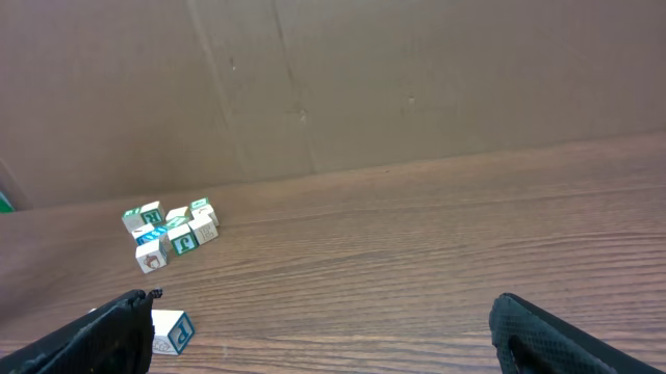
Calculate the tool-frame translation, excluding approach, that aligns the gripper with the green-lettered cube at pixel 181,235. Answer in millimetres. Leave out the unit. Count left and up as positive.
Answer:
(214, -193)
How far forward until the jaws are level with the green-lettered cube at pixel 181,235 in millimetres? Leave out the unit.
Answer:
334
